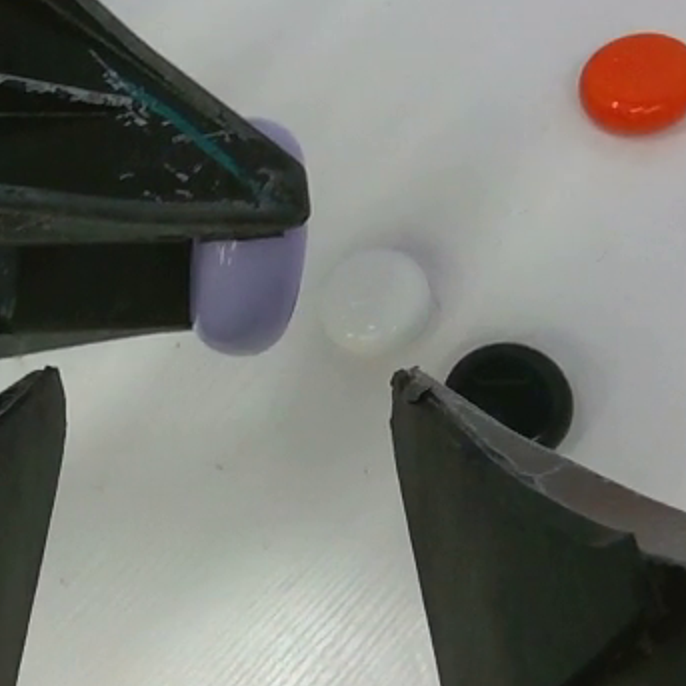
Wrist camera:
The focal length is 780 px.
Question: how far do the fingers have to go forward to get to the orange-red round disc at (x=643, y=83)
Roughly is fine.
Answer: 8 inches

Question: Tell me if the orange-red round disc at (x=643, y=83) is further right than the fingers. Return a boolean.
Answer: True

